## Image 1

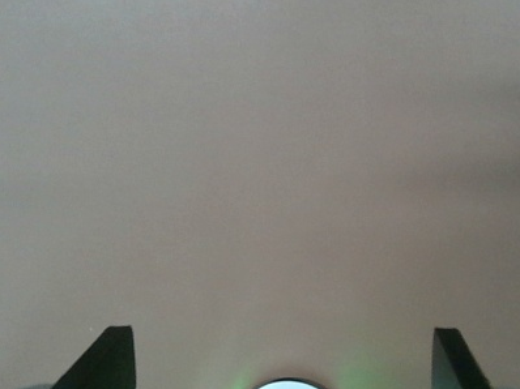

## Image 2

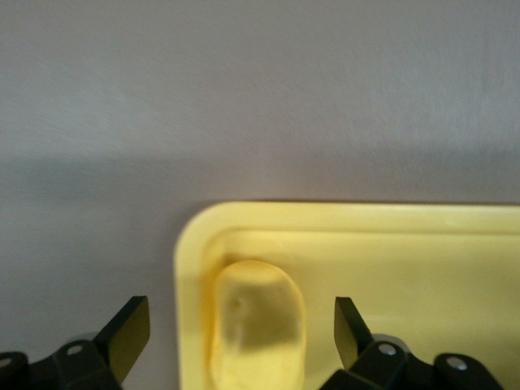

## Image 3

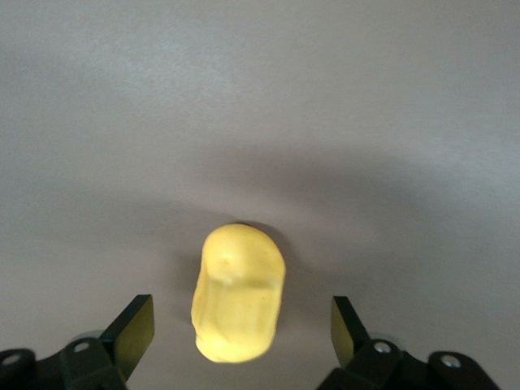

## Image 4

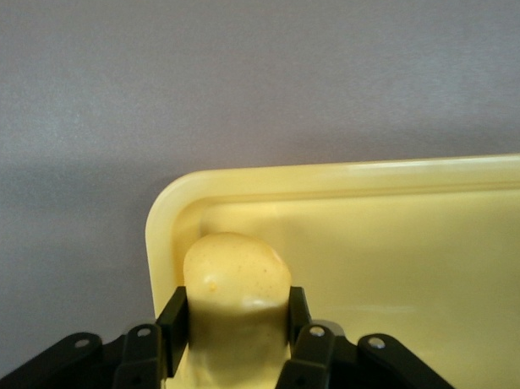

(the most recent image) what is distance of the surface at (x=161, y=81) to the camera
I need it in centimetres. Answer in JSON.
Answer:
{"result_cm": 19.5}
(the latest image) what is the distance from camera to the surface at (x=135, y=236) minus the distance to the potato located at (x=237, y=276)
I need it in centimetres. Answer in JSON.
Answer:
{"result_cm": 7.7}
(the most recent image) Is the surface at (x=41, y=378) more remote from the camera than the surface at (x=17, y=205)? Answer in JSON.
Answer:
{"result": false}
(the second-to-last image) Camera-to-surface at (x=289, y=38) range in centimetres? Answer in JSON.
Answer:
{"result_cm": 18.4}
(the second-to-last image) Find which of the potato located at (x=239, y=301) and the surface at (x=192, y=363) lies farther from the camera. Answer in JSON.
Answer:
{"result": "surface at (x=192, y=363)"}
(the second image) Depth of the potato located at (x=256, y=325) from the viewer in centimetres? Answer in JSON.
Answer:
{"result_cm": 18.8}
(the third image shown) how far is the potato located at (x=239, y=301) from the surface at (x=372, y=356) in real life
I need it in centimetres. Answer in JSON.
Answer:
{"result_cm": 8.4}
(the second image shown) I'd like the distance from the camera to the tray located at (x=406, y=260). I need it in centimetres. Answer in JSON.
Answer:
{"result_cm": 20.7}
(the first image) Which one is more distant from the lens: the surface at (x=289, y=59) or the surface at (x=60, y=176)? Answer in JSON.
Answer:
{"result": "surface at (x=60, y=176)"}
